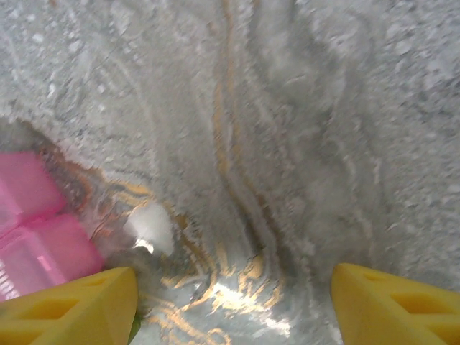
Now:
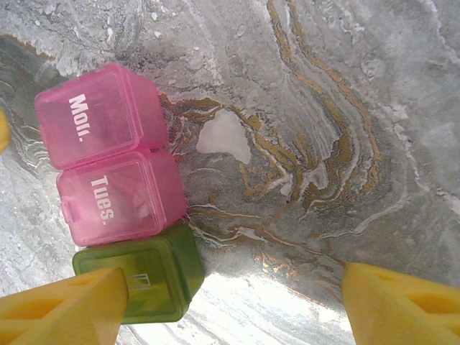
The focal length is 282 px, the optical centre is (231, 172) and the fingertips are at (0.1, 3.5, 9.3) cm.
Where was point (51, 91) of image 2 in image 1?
out of view
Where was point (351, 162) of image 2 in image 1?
[260, 278]
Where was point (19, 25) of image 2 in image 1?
out of view
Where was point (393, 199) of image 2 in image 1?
[289, 317]
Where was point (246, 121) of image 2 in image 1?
[174, 218]
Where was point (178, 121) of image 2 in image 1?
[109, 198]
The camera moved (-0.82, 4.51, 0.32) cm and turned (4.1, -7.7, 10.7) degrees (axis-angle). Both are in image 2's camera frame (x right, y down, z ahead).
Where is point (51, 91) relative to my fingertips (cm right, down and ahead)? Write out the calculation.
Match in image 1: out of view, so can't triangulate
Depth by eye ≈ 9.6 cm
Right of the camera = (x - centre x) · depth / focal length = (51 - 231) · 9.6 / 282 = -6.1 cm
Down from the camera = (y - centre y) · depth / focal length = (91 - 172) · 9.6 / 282 = -2.8 cm
Offset = (right, down, depth) - fingertips = (-6.1, -2.8, 9.6) - (0.1, 3.5, 9.3) = (-6.2, -6.3, 0.3) cm
Is that point where the fingertips would close? no
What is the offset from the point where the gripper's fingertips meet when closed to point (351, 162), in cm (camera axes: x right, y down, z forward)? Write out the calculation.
Match in image 1: (260, 278)
Lens distortion: small
With the camera's turn undone = (260, 278) rotated by (-4.1, 7.7, -10.7) degrees = (323, 294)
Parallax in y = 294 - 162 = 132 px
Pixels from centre = 294 - 172 = 122 px
Depth = (focal length · move down - pixels from centre · move ahead) / parallax = (282 · 4.51 - 122 · 0.32) / 132 = (1271.82 - 39.04) / 132 = 1232.78 / 132 = 9.3 cm
Right of the camera = (x - centre x) · depth / focal length = (351 - 231) · 9.3 / 282 = 4.0 cm
Down from the camera = (y - centre y) · depth / focal length = (162 - 172) · 9.3 / 282 = -0.3 cm
Offset = (right, down, depth) - fingertips = (4.0, -0.3, 9.3) - (0.1, 3.5, 9.3) = (3.9, -3.8, 0.0) cm
Is that point where the fingertips would close? no
